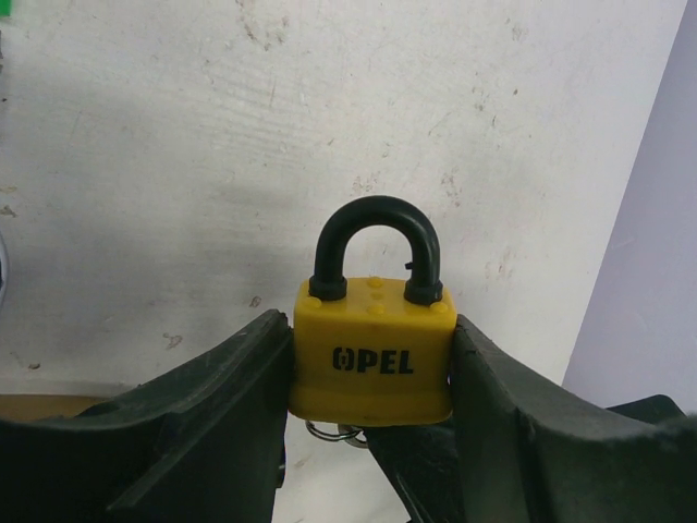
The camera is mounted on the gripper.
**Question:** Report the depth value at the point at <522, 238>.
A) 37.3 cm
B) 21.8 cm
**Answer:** A

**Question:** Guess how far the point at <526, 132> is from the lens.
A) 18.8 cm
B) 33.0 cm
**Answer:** B

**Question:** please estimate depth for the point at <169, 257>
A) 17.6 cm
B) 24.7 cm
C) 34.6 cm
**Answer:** A

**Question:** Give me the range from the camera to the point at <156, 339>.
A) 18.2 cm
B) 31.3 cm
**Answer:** A

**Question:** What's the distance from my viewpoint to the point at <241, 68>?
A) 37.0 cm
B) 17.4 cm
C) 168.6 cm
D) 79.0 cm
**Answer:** B

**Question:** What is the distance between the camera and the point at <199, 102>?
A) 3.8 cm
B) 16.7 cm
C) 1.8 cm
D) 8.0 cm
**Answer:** B

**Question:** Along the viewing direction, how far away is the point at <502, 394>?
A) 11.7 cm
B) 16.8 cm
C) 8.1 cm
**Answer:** C

